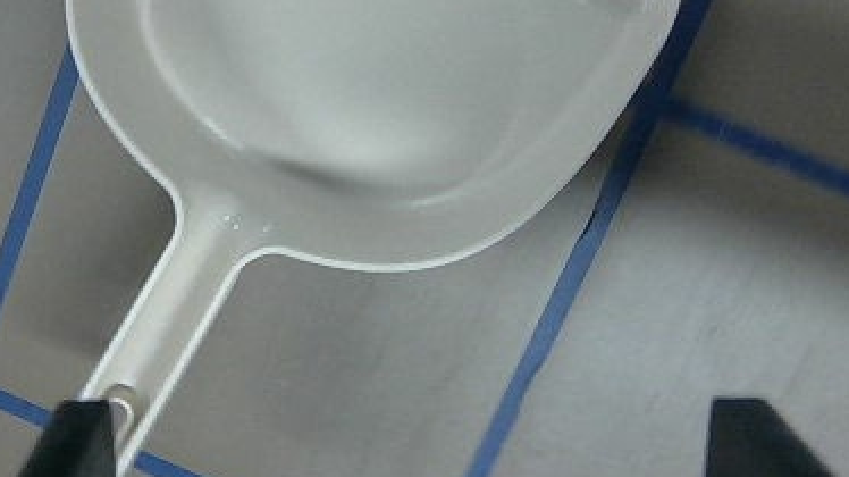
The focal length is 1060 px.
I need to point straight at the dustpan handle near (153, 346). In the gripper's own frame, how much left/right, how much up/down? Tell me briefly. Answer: The gripper should go 8.5cm to the left and 8.0cm down.
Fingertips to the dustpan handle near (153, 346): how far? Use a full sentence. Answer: From the end effector fingertips to the dustpan handle near (153, 346) it is 25.2cm.
